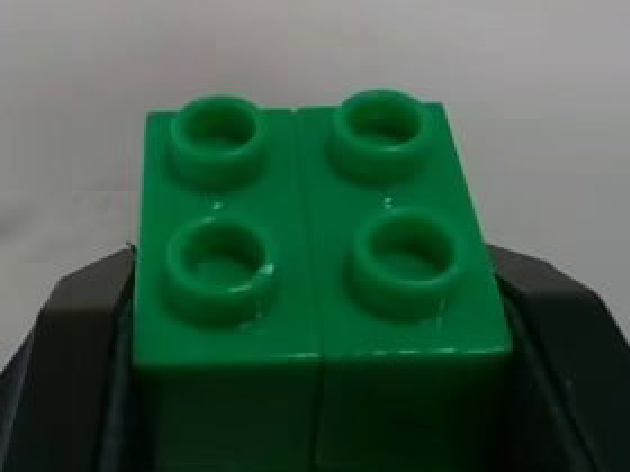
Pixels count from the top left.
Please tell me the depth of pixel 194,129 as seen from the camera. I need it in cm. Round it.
Its depth is about 9 cm.

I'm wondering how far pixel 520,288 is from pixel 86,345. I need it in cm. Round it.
It comes to 4 cm.

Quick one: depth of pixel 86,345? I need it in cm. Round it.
Roughly 7 cm from the viewpoint.

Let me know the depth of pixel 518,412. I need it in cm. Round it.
The camera is 7 cm from pixel 518,412.

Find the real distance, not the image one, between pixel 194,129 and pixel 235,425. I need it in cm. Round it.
My estimate is 3 cm.

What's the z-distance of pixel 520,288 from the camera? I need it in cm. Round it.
Maybe 8 cm.

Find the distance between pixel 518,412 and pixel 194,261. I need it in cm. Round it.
I get 3 cm.

